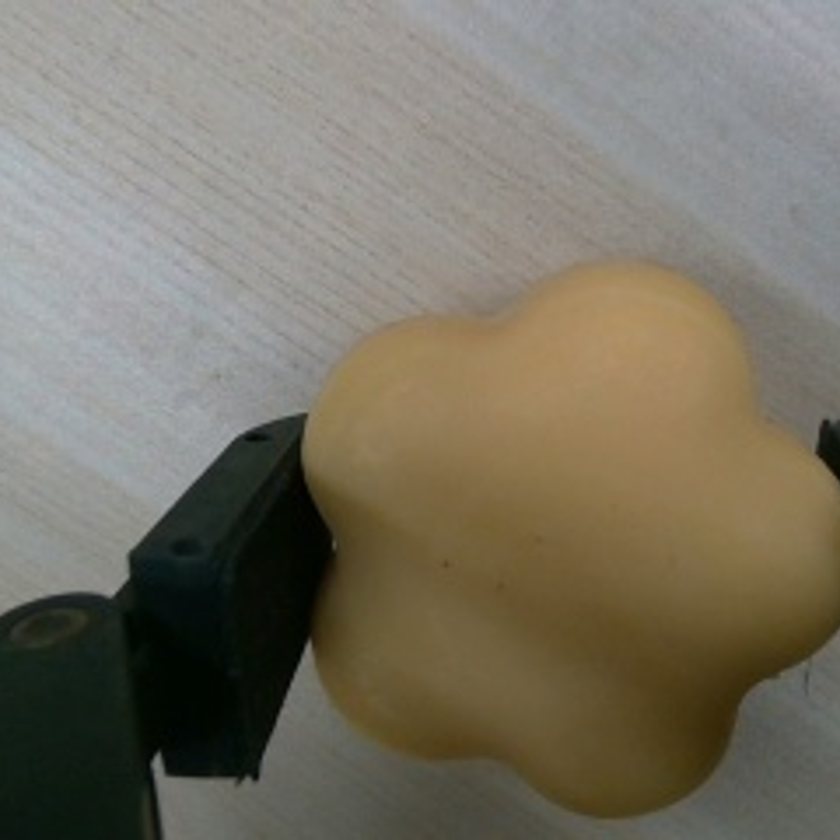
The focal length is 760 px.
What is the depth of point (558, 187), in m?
0.11
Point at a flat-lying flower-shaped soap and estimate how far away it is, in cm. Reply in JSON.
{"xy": [593, 568], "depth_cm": 7.4}
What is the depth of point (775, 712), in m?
0.12
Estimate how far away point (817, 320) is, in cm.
11.0
